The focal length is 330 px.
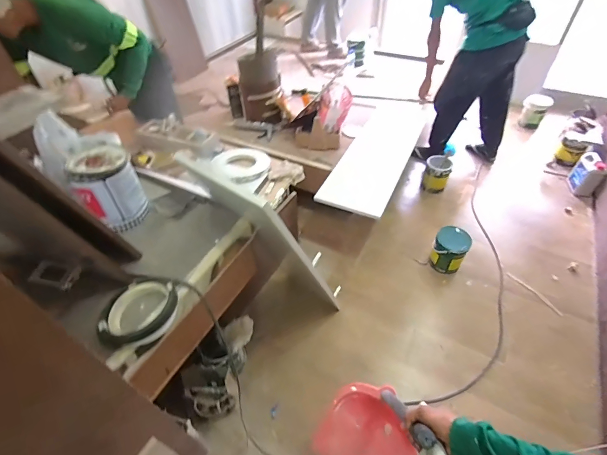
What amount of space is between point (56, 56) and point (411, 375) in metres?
2.149

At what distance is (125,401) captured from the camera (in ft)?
2.490

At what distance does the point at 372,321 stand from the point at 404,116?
1.389m

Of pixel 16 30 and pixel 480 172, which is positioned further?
pixel 480 172

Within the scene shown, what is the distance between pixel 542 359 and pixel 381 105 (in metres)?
1.673

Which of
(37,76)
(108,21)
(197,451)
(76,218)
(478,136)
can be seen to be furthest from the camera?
(478,136)

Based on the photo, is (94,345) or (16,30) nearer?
(94,345)

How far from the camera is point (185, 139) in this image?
1.693 metres

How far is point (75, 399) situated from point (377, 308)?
142.2 cm

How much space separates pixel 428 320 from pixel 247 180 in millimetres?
1186

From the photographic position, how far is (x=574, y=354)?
4.527ft

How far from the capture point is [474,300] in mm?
1765

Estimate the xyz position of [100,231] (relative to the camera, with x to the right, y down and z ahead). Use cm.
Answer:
(-47.2, 0.9, 77.1)

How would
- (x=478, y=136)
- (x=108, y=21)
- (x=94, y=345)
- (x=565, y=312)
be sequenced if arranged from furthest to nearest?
(x=478, y=136) → (x=565, y=312) → (x=108, y=21) → (x=94, y=345)

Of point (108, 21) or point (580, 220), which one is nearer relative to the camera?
point (108, 21)

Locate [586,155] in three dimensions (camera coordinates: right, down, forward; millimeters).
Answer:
(1886, -478, 2212)

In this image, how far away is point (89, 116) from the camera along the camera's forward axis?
82.80 inches

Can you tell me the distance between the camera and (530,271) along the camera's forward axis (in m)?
1.845

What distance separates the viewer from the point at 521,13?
174.6 centimetres

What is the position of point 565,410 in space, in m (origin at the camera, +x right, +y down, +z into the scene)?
(1.021, 0.715, 1.296)

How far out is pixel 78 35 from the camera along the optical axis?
4.744 feet

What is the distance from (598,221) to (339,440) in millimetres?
2089

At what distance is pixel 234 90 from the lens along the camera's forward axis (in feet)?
7.680
